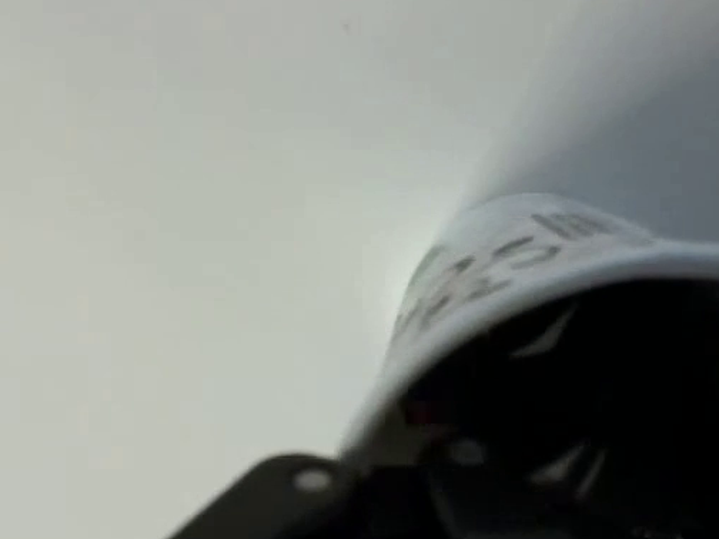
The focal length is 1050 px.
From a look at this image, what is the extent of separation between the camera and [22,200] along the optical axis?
237 mm

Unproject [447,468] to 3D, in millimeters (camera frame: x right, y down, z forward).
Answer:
(10, 24, 122)

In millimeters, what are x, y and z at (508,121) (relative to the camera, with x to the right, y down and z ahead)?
(33, -33, 232)

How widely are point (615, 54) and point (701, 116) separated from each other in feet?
0.08

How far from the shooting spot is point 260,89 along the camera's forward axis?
0.755 ft

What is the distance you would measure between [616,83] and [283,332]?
9.4 cm

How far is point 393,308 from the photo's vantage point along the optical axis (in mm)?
242

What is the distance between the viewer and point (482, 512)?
0.11m

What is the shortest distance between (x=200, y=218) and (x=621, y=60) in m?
0.10

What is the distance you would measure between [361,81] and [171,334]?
2.87 inches

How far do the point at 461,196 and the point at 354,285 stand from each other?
0.105ft

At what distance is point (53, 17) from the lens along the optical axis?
0.23 metres

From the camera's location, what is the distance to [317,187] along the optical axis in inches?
9.28

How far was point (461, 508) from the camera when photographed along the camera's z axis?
11.3 cm

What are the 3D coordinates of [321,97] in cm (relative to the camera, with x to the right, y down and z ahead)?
(-0.8, -3.8, 23.1)

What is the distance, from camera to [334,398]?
0.815 feet

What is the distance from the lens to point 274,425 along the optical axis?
9.85 inches
